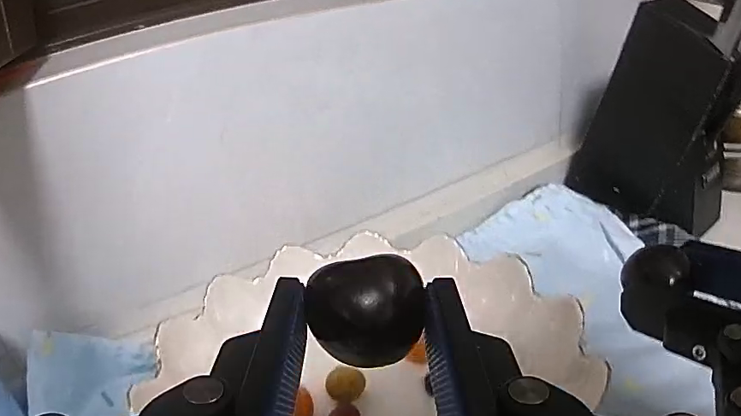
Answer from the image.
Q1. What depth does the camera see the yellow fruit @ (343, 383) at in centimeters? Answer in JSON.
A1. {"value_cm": 33.1}

